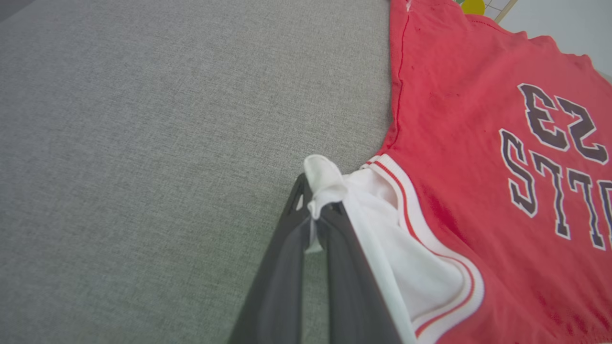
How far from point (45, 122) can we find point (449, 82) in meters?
0.31

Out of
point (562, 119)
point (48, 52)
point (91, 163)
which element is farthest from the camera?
point (562, 119)

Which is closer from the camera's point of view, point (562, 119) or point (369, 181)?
point (369, 181)

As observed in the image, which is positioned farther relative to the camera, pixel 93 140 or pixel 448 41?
pixel 448 41

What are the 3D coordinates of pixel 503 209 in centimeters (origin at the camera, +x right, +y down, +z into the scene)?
(13.5, 3.3, 15.5)

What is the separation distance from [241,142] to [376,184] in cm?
9.0

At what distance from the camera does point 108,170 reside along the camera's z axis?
135mm

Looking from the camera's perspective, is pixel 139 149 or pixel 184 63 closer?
pixel 139 149

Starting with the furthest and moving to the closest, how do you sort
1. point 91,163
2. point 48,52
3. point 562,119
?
1. point 562,119
2. point 48,52
3. point 91,163

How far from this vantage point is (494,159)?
0.17m

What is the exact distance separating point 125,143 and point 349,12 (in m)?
0.24

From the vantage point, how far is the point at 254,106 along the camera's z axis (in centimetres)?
16.7

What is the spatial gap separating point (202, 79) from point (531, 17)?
122.2 cm

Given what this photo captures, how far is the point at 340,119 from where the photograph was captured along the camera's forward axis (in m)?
0.17

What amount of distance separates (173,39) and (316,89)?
126 millimetres

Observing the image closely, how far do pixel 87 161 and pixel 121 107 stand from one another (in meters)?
0.04

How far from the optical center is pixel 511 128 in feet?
0.63

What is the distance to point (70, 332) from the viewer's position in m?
0.10

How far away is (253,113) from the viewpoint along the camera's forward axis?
16.4 cm

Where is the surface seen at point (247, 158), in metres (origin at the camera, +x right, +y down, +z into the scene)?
(-0.037, -0.002, 0.149)

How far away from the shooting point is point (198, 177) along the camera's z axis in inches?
5.53

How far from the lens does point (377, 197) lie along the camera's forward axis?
136 mm

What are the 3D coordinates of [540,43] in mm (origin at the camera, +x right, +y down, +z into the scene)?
(320, -161, 299)
